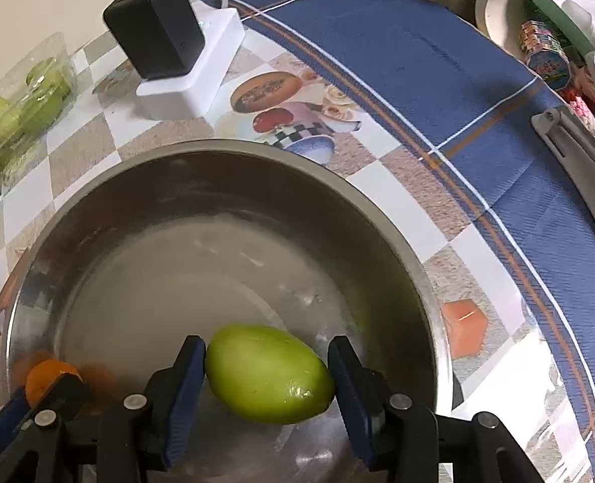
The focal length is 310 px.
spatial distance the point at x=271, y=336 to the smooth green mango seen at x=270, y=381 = 1.7 cm.
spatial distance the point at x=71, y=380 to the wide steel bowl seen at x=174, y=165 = 11.9 cm.
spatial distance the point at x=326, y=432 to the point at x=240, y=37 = 29.0 cm.
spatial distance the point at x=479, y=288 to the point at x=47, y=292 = 24.5 cm.
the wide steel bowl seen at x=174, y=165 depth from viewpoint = 14.1 cm.
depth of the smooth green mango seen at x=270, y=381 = 9.4 cm.
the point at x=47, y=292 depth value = 13.8 cm.
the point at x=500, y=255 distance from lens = 14.6 cm.
